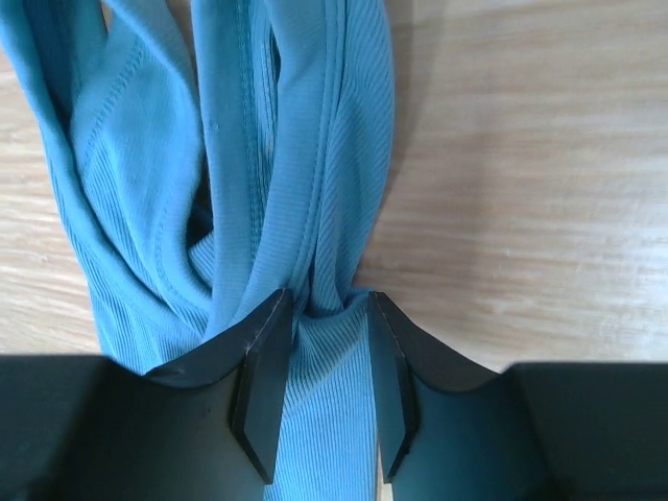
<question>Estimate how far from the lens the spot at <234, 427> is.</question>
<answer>7.0 cm.</answer>
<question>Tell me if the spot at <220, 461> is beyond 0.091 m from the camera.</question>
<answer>No.</answer>
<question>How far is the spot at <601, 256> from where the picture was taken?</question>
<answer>11.7 cm.</answer>
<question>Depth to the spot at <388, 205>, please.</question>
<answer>13.9 cm.</answer>
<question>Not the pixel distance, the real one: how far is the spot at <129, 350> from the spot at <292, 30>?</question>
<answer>17.1 cm.</answer>
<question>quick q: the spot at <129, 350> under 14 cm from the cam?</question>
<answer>No.</answer>
